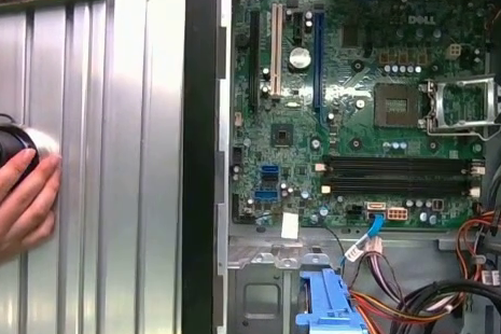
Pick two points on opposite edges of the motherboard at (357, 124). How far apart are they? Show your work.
Physical span: about 21.7 cm
Endpoints: (356, 225), (360, 0)
Span in the image = sqrt((360 - 356)^2 + (225 - 0)^2) = 225 px
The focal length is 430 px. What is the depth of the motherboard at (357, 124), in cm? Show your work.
Depth = focal length * physical span / span in the image = 430 * 21.7 / 225 = 41.5 cm
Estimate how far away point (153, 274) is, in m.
0.429
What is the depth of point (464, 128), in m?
0.405
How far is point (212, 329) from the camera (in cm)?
25.8
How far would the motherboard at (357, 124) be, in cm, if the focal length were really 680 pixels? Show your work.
Depth = focal length * physical span / span in the image = 680 * 21.7 / 225 = 65.6 cm
